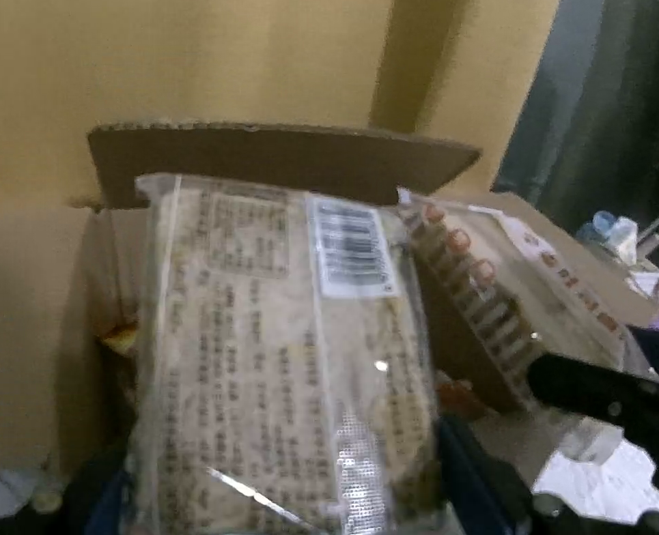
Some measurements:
From the viewpoint of this photo, the spot at pixel 186,333 is 93 mm away.
The spot at pixel 583,387 is at a depth of 121 mm.
Measured from the camera, the spot at pixel 321,172 is 291 mm away.
For the spot at pixel 499,7 versus the spot at pixel 153,8, the deeper object is the spot at pixel 499,7.
In this image, the depth of the spot at pixel 606,273 is roughly 291 mm.
The distance from the camera to the spot at pixel 426,33 is 299 mm.
